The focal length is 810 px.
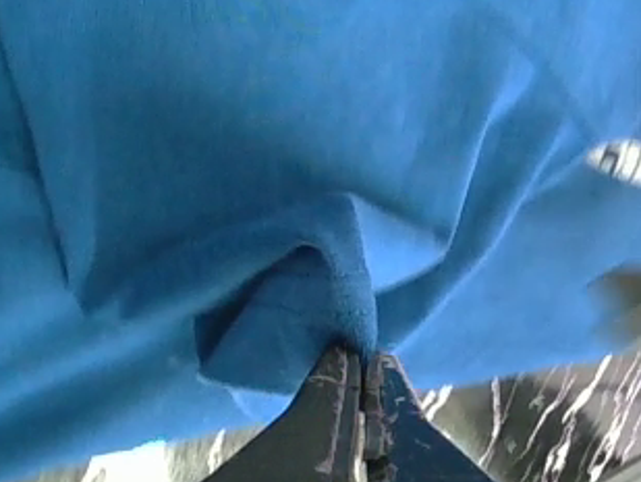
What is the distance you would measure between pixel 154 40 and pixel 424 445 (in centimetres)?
11.8

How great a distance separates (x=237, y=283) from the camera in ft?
0.636

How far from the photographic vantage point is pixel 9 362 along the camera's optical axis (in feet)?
0.622

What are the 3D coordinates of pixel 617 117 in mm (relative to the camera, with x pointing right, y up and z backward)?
(114, 48, -305)

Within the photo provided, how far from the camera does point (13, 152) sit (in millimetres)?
171

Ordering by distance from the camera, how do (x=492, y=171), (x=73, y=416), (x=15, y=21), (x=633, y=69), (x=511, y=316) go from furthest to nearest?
(x=511, y=316) → (x=633, y=69) → (x=492, y=171) → (x=73, y=416) → (x=15, y=21)

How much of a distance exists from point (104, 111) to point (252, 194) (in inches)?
1.83

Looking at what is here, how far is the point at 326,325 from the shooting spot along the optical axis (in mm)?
160

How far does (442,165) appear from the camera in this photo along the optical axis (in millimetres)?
243

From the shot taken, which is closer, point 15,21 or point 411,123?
point 15,21

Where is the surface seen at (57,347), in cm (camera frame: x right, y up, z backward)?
(-6.2, -2.6, -19.6)

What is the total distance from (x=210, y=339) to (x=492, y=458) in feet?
0.775

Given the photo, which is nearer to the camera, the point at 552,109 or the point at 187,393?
the point at 187,393

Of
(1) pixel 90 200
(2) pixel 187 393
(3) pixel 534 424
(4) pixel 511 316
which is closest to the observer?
(1) pixel 90 200

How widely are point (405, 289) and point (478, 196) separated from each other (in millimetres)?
38

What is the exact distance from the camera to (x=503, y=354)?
345mm

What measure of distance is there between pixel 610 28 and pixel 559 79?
40 millimetres

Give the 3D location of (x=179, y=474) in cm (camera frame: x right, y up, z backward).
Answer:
(-4.4, -7.3, -25.5)

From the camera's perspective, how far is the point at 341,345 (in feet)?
0.480

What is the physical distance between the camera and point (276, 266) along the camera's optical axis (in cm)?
19.0

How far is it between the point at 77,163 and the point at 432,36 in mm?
107

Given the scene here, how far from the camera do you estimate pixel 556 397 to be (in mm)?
415

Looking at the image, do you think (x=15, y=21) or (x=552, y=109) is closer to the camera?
(x=15, y=21)
